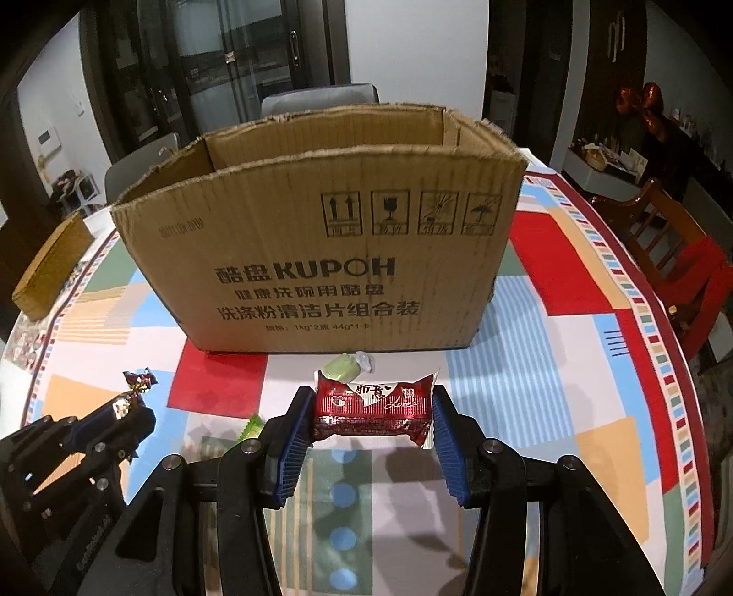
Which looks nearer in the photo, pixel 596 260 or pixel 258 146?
pixel 258 146

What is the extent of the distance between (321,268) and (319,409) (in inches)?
2.91

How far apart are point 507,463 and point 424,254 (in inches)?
4.10

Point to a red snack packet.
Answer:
(374, 406)

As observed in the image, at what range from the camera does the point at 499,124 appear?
2.502 meters

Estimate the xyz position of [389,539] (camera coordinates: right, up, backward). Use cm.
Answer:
(1.2, -14.2, -13.7)

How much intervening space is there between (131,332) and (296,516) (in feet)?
0.911

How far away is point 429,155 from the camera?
0.098 m

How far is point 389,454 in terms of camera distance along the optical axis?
173mm

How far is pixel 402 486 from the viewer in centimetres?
15.9

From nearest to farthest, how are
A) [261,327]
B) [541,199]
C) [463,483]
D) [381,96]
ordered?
1. [463,483]
2. [261,327]
3. [541,199]
4. [381,96]

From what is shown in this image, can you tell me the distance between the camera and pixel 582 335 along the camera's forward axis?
21.5cm

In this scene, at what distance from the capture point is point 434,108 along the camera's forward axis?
7.47 inches

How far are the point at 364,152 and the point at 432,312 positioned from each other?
107mm

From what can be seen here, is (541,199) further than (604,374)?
Yes

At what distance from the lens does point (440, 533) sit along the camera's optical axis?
13.7 centimetres

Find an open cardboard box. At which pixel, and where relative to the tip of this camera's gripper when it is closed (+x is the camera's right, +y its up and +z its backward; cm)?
[321,239], offset (-2.5, 7.3, -0.2)

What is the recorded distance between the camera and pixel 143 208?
0.349 ft

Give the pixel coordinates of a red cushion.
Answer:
(683, 266)

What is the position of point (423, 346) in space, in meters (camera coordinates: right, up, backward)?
(0.040, -0.023, -0.209)
